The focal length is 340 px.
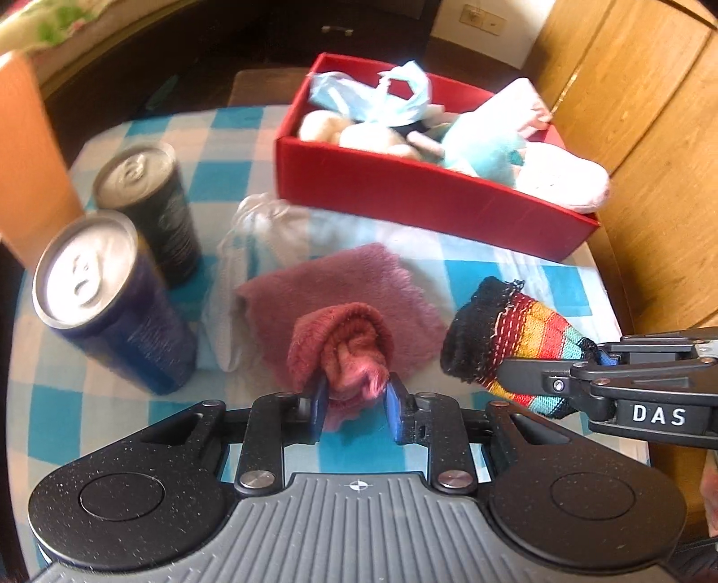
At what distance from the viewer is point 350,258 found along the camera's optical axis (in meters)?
0.238

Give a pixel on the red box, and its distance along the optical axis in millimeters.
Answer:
[417, 197], 252 millimeters

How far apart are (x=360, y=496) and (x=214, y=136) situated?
0.359m

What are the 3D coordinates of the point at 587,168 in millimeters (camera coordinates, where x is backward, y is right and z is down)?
(-212, 188, -112)

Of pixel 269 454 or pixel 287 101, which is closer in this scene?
pixel 269 454

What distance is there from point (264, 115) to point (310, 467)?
35.2 centimetres

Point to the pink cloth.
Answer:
(340,292)

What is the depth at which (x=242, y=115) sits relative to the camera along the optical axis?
32.3 centimetres

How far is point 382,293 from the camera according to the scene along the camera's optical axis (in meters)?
0.236

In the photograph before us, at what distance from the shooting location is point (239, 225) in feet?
0.729

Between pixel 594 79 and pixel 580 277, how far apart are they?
0.776 metres

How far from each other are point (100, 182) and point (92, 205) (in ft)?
0.459

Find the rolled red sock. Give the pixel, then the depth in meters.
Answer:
(343, 354), 0.144 meters

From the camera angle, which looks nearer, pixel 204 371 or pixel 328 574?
pixel 328 574

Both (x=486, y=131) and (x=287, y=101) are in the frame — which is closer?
(x=486, y=131)

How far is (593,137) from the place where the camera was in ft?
2.079

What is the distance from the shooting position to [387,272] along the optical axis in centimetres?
24.2

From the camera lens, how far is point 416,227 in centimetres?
28.5

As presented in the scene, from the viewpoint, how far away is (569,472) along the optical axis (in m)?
0.054

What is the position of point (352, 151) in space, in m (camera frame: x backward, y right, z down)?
(-0.218, -0.004, -0.107)
